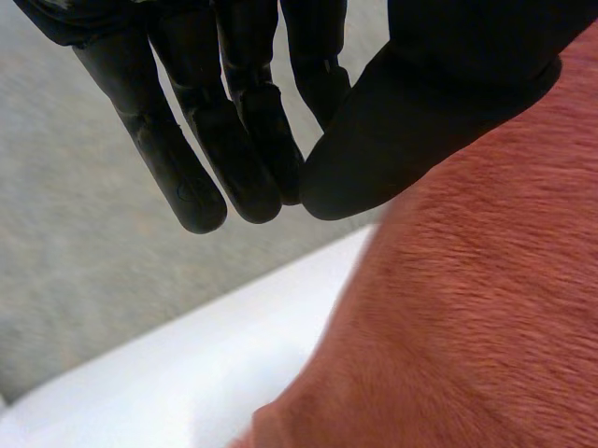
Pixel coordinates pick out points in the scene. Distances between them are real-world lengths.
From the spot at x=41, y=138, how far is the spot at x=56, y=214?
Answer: 0.102 m
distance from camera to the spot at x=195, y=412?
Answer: 0.293 m
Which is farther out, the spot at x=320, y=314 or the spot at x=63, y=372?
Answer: the spot at x=63, y=372
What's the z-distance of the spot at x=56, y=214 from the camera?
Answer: 0.497 m
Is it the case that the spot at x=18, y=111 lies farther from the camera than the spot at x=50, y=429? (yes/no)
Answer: yes
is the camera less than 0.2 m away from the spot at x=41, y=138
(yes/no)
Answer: no
